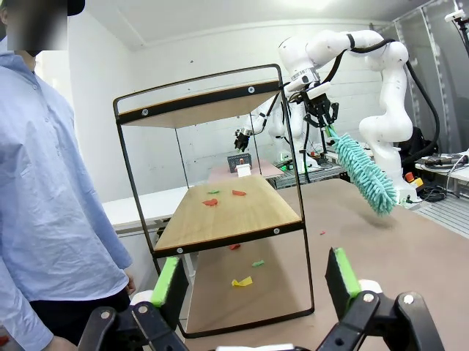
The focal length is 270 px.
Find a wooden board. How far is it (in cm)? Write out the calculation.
Pixel: (217, 105)
Edges: (124, 124), (277, 93)
Size in the image = √((277 − 124)² + (124 − 93)²) = 156 px
Actual size ≈ 19.0 cm
Depth = focal length × actual size / size in the image = 270 × 19.0 / 156 = 32.9 cm
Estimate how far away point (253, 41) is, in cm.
349.6
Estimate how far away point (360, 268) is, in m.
0.45
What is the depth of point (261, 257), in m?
0.58
